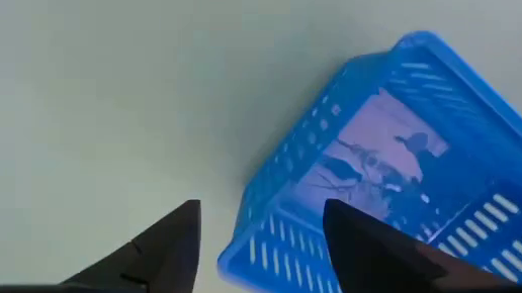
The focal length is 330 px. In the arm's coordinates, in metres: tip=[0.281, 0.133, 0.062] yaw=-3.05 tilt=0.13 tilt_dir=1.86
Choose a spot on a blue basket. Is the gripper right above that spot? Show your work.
Blue basket: at (394, 174)
Where the gripper would land: (256, 134)
Offset right in the image ≈ 0.074 m
Offset up in the image ≈ -0.022 m
Image right, in the arm's axes = (cos(yaw), sin(yaw)) = (cos(-3.05), sin(-3.05)) = (-0.996, -0.091)
Image up, in the arm's axes = (-sin(yaw), cos(yaw)) = (0.091, -0.996)
Move = offset right × image right + offset up × image up = 0.074 × (-0.996, -0.091) + (-0.022) × (0.091, -0.996) = (-0.076, 0.015) m
New position = tip + move = (0.281, 0.133) + (-0.076, 0.015) = (0.205, 0.148) m
Distance to move = √((-0.076)² + 0.015²) = 0.077 m
Lined up (within 0.02 m)? 0.077 ≥ 0.02, so no
